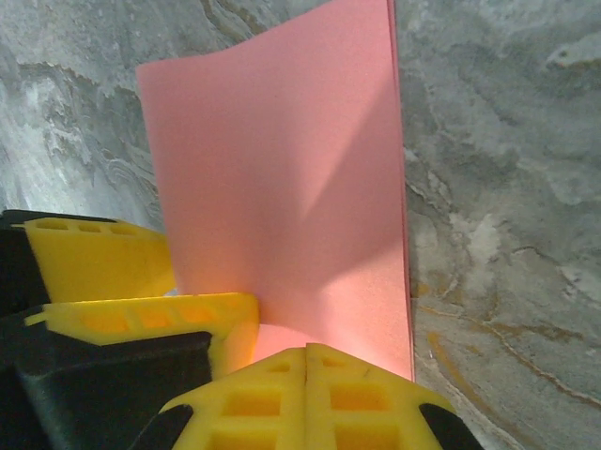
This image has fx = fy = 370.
Estimate the distance from the camera to the paper at (282, 169).
4.2 in.
Checking: how far is pixel (64, 355) from my camera right now?
2.8 in.
Give me the range from the camera to pixel (216, 66).
4.5 in.
how far away is pixel (340, 309) from the camera in this shot
4.1 in.
Depth to pixel (500, 65), please.
2.5 in.
